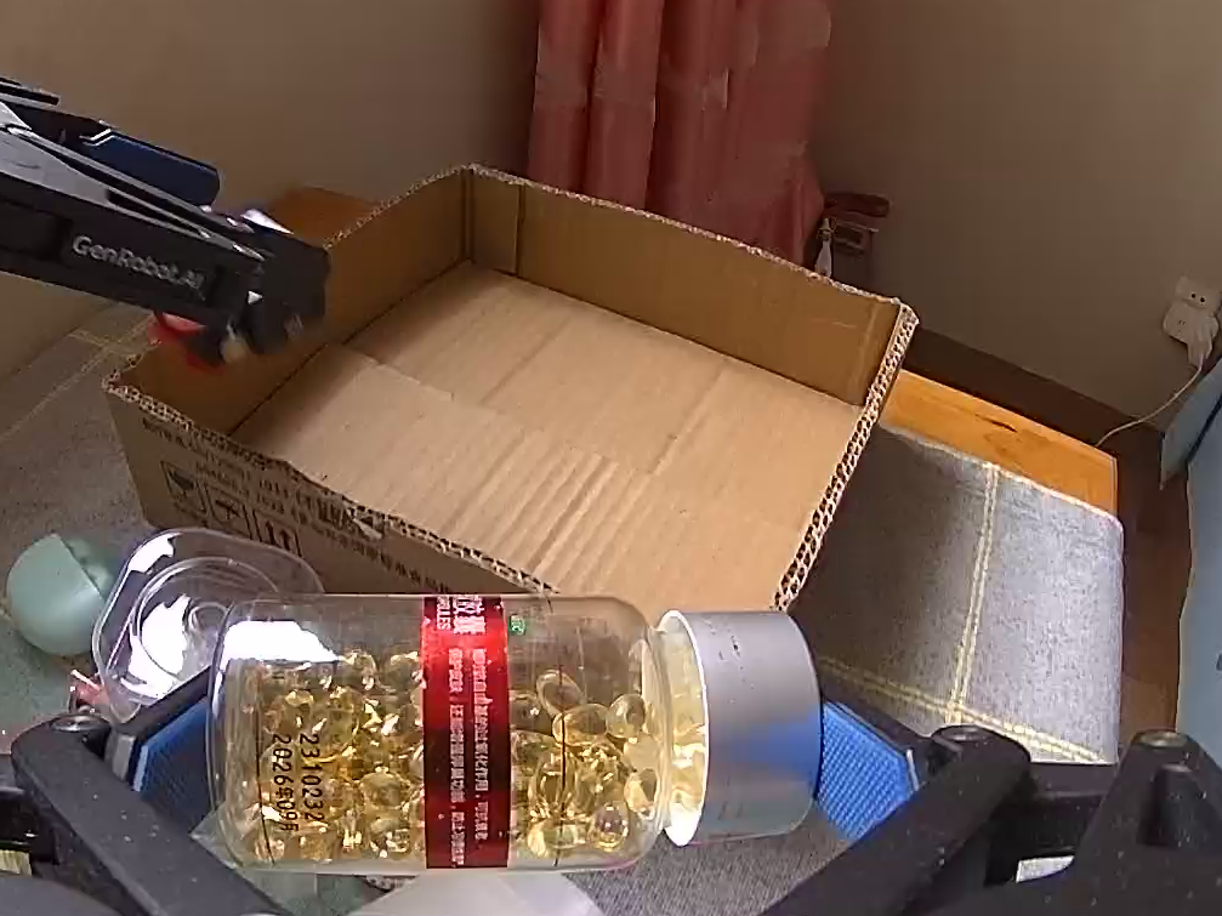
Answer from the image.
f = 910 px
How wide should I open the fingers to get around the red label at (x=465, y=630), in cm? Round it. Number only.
1
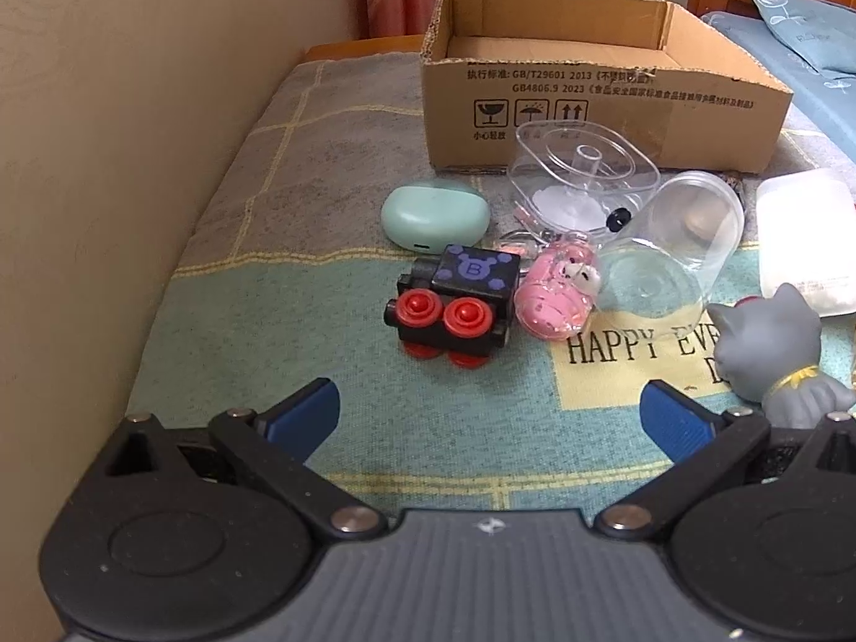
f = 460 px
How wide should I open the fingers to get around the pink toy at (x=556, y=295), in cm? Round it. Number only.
3
